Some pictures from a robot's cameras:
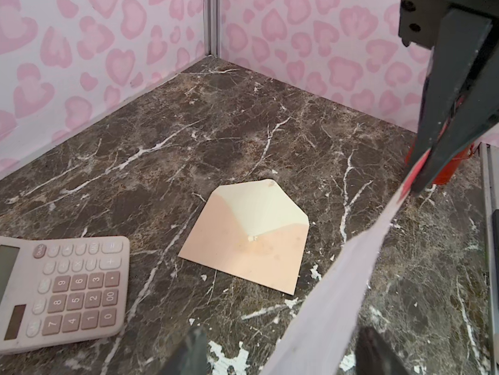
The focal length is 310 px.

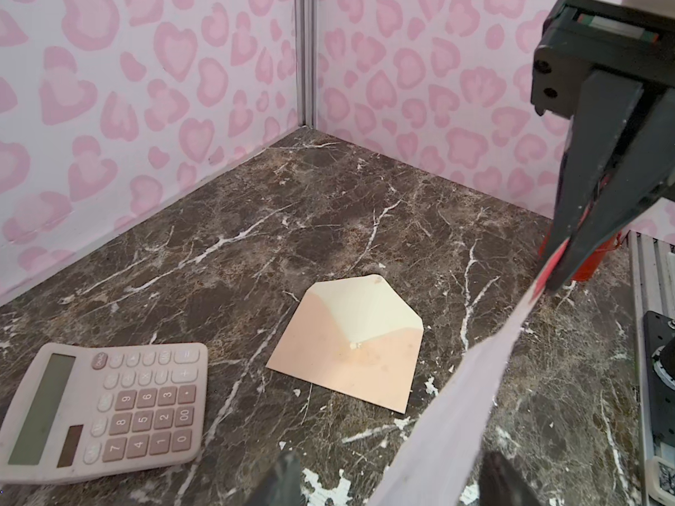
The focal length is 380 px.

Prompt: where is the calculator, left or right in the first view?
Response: Left

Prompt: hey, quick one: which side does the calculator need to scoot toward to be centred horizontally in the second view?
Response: Right

